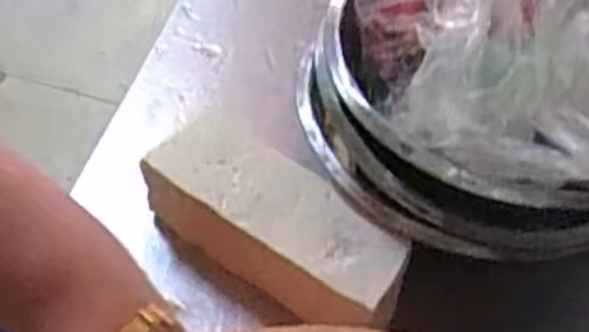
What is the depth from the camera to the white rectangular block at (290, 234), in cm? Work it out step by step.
Edge pixels: (148, 152), (393, 314)
Real span across the view ≈ 15.8 cm
Apparent span = √((393 − 148)² + (314 − 152)²) = 294 px
Focal length ≈ 860 px
Distance = focal length × real span ÷ apparent span = 860 × 15.8 ÷ 294 = 46.2 cm
